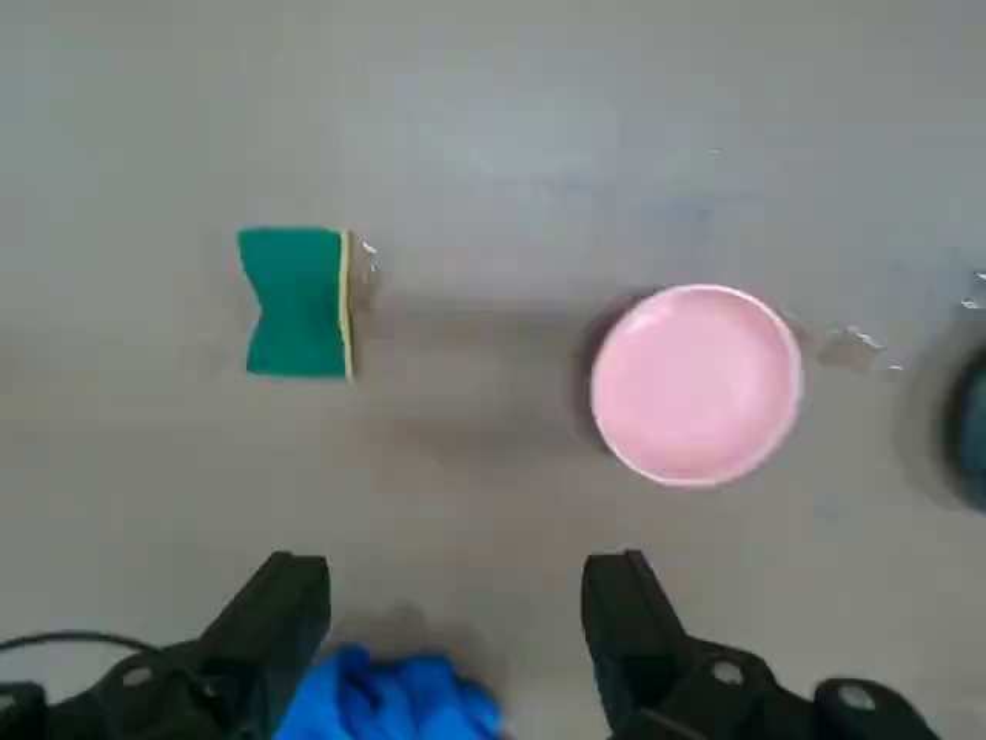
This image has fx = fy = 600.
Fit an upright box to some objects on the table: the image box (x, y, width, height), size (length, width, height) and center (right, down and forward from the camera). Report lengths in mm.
green sponge: [239, 227, 114, 151], [103, 75, 20], [-134, -46, 417] mm
pink plate: [590, 285, 213, 202], [133, 133, 45], [136, 8, 414] mm

